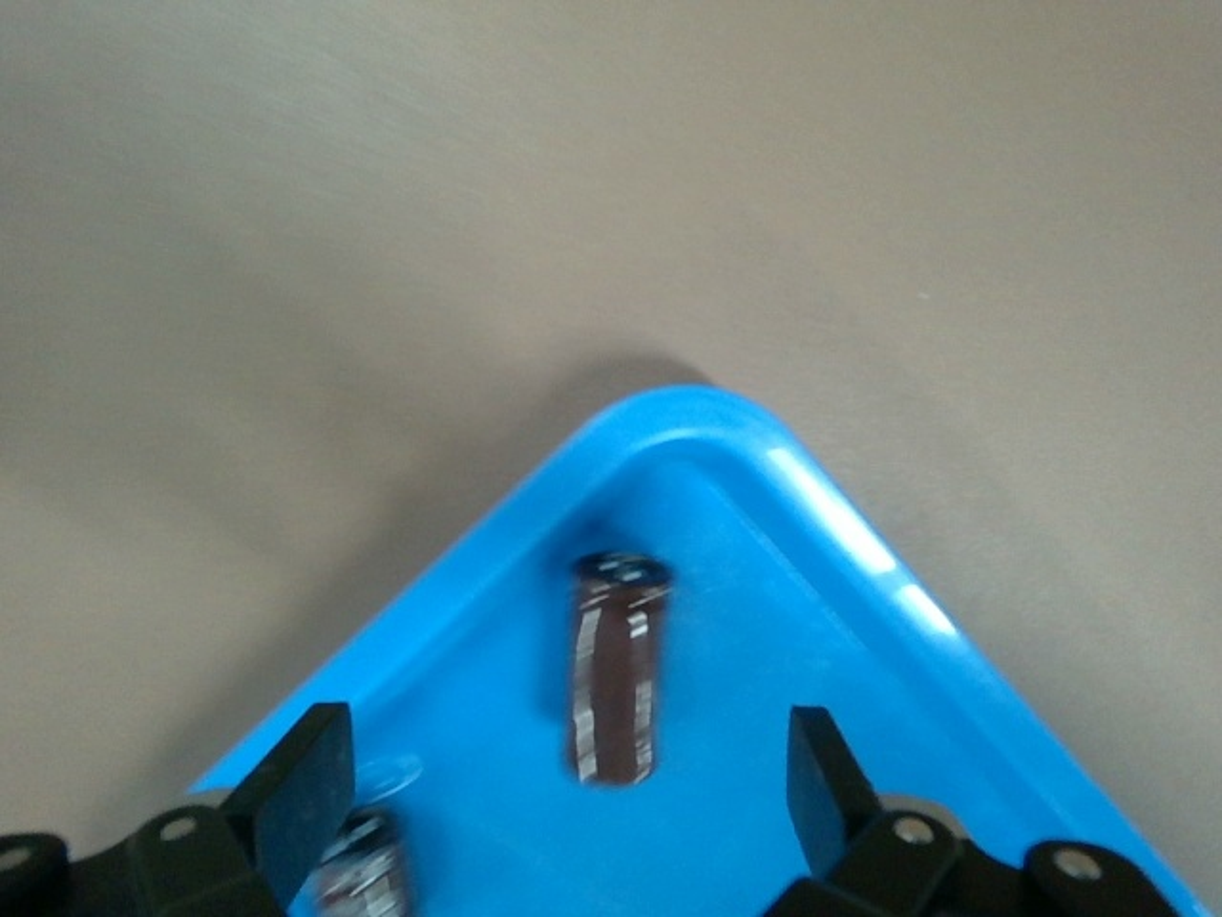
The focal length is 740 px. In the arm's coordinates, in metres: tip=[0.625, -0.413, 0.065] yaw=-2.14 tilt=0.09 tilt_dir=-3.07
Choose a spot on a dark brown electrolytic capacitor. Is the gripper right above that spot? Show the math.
Dark brown electrolytic capacitor: pixel (615, 669)
Spot straight below the gripper: (571, 680)
Offset right in the picture ≈ 0.011 m
Offset up in the picture ≈ 0.005 m
Picture right, in the arm's axes = (cos(yaw), sin(yaw)) = (cos(-2.14), sin(-2.14)) = (-0.539, -0.842)
Picture up, in the arm's axes = (-sin(yaw), cos(yaw)) = (0.842, -0.539)
Move = offset right × picture right + offset up × picture up = 0.011 × (-0.539, -0.842) + 0.005 × (0.842, -0.539) = (-0.002, -0.012) m
Target = tip + move = (0.625, -0.413) + (-0.002, -0.012) = (0.623, -0.425) m
Length of the move = √((-0.002)² + (-0.012)²) = 0.012 m
Lined up (within 0.02 m)? 0.012 < 0.02, so yes
